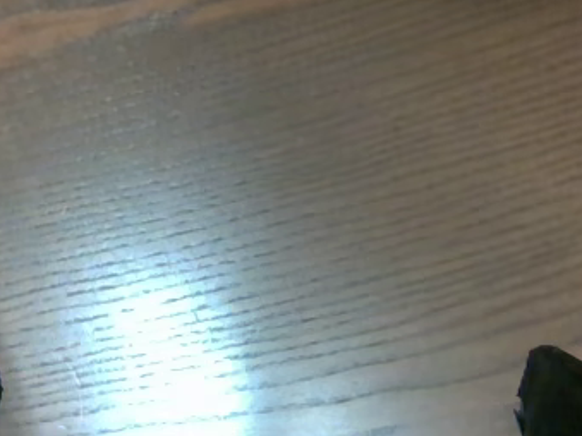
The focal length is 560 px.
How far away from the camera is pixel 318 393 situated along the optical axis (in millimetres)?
242

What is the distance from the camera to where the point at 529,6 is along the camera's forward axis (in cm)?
19.9

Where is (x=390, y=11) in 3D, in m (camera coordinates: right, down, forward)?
(0.035, -0.074, 0.197)

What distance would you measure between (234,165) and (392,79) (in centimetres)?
6.7

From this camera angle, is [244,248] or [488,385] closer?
[244,248]

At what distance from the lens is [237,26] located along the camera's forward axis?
196mm

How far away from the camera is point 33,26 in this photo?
0.628 feet

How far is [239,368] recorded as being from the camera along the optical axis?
236mm

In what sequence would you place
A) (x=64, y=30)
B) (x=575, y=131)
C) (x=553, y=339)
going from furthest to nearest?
(x=553, y=339)
(x=575, y=131)
(x=64, y=30)

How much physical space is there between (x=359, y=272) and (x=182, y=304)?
7.2 cm

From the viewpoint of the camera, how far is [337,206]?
0.218 meters

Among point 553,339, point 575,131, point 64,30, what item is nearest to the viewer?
point 64,30

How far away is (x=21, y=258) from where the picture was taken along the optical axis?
8.56 inches

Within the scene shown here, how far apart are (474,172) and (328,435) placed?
12.7 centimetres

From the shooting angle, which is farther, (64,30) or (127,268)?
(127,268)

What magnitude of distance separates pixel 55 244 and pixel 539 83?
0.639ft

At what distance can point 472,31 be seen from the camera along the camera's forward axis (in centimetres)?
20.1

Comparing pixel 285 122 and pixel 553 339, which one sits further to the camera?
pixel 553 339

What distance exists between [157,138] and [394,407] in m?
0.150

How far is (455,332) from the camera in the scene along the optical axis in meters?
0.236

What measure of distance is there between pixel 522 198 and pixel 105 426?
19.7 cm

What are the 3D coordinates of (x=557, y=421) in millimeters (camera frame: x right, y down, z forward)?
(40, 31, 89)

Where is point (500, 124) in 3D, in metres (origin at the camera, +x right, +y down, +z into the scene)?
(0.078, -0.035, 0.211)
